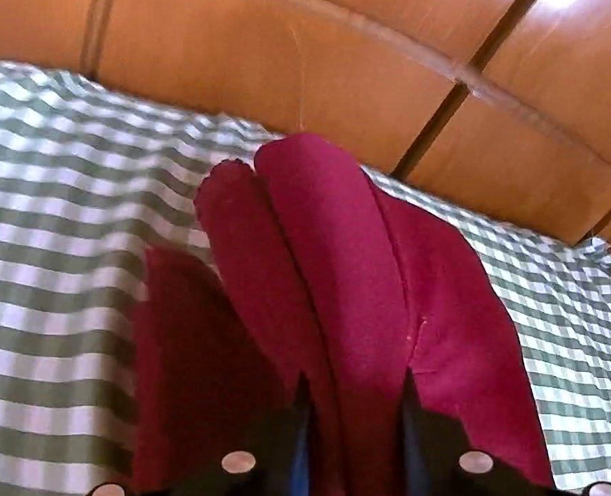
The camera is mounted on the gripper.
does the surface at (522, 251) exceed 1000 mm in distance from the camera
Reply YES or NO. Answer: NO.
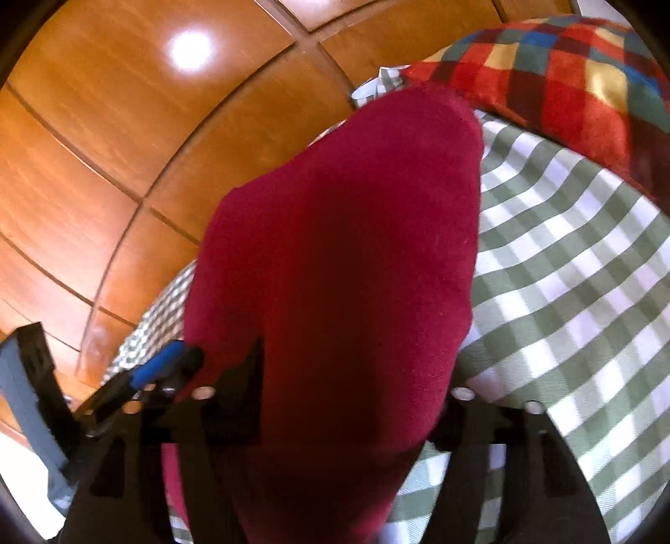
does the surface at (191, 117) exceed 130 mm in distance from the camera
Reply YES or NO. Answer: YES.
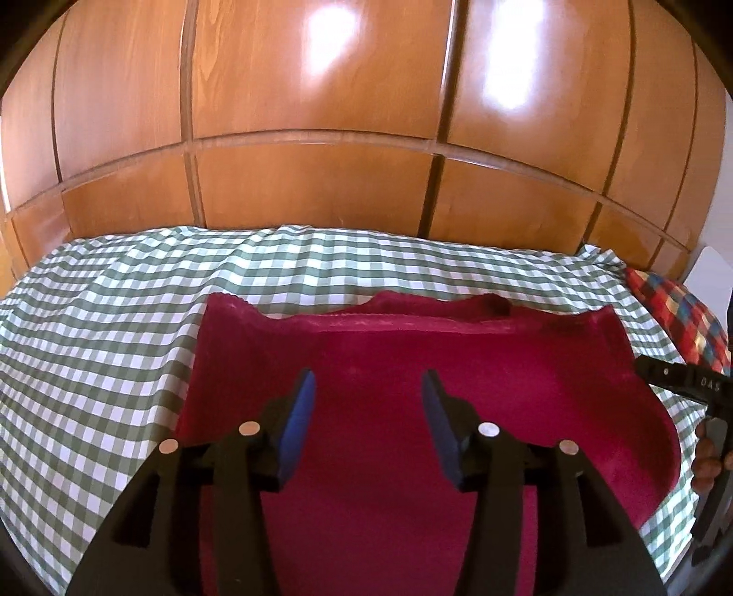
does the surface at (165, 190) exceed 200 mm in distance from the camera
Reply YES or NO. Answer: YES.
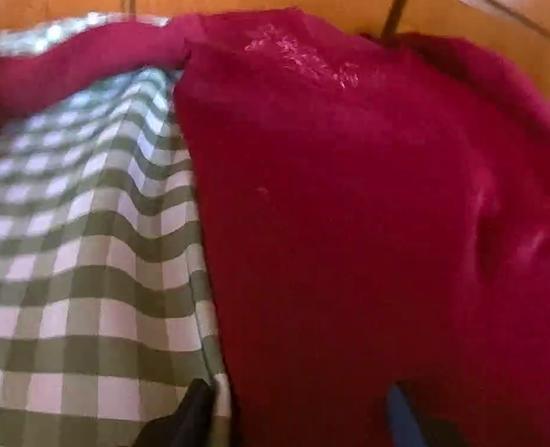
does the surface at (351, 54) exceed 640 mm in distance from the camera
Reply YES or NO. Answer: NO.
